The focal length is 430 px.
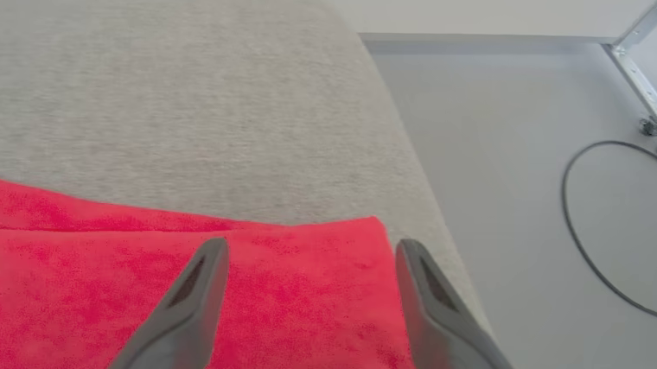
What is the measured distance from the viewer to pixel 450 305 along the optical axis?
8.5 centimetres

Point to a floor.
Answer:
(513, 150)

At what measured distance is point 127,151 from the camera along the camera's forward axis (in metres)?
0.199

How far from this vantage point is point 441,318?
0.265 ft

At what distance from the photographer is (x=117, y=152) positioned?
19.9cm

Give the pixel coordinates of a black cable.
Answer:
[619,281]

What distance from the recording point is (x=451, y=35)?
0.709 m

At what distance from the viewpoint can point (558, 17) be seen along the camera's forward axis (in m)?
0.731

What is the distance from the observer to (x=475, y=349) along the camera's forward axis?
73mm

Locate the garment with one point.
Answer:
(13,316)
